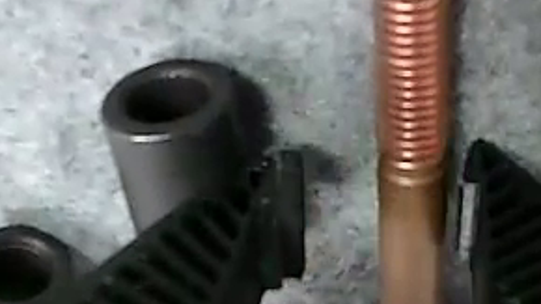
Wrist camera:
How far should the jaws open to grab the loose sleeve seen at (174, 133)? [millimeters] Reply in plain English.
The loose sleeve seen at (174, 133) has a width of 23 mm.
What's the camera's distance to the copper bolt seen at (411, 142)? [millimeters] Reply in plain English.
In camera coordinates, the copper bolt seen at (411, 142) has a depth of 116 mm.
